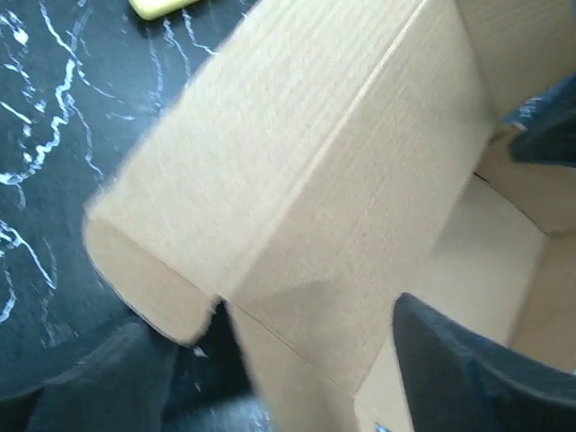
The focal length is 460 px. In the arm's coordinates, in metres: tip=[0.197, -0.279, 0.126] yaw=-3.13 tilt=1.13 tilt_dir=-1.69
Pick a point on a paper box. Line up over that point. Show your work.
Paper box: pixel (285, 200)
Spot straight below the gripper: (281, 303)
Error right in the picture ≈ -0.002 m
Error up in the picture ≈ 0.033 m
Picture right, in the arm's axes = (cos(yaw), sin(yaw)) = (cos(-3.13), sin(-3.13)) = (-1.000, -0.012)
Picture up, in the arm's axes = (-sin(yaw), cos(yaw)) = (0.012, -1.000)
Move = error right * picture right + error up * picture up = -0.002 * (-1.000, -0.012) + 0.033 * (0.012, -1.000) = (0.002, -0.033) m
New position = tip + move = (0.197, -0.279) + (0.002, -0.033) = (0.199, -0.312) m
Length of the move = sqrt(0.002^2 + (-0.033)^2) = 0.033 m
Lined up before moving (within 0.02 m)? 0.033 >= 0.02, so no
